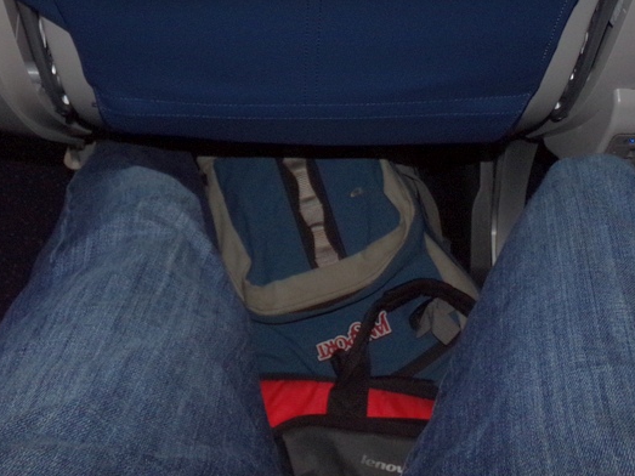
### If I'm looking through this camera, how far away is the backpack strap located at (x=358, y=351)? Give it in cm.
About 78 cm

### If I'm looking through this camera, how far away is the surface at (x=1, y=148)? Give it in cm.
About 113 cm

### If I'm looking through this camera, how far away is the surface at (x=156, y=100)? Give it in cm.
About 65 cm

### If I'm looking through this camera, how far away is the surface at (x=571, y=390)? Give it in cm.
About 55 cm

### If I'm looking through this camera, how far away is the surface at (x=420, y=313)? Give it in cm.
About 86 cm

### If I drew a straight line from the surface at (x=420, y=313) to the backpack strap located at (x=358, y=351), how long would it be? Give it in cm.
About 10 cm

